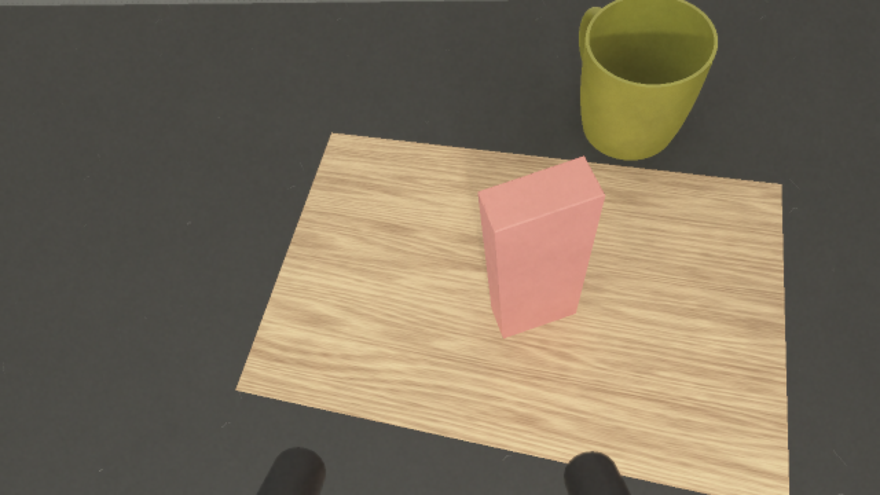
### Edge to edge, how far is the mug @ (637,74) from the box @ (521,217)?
Around 122 millimetres.

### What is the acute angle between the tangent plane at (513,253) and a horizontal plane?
Around 90 degrees.

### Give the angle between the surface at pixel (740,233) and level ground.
Around 0 degrees.

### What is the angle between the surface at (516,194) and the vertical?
Around 90 degrees.

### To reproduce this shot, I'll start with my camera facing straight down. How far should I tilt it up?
Around 28 degrees.

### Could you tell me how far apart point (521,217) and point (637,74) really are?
Around 298 millimetres.

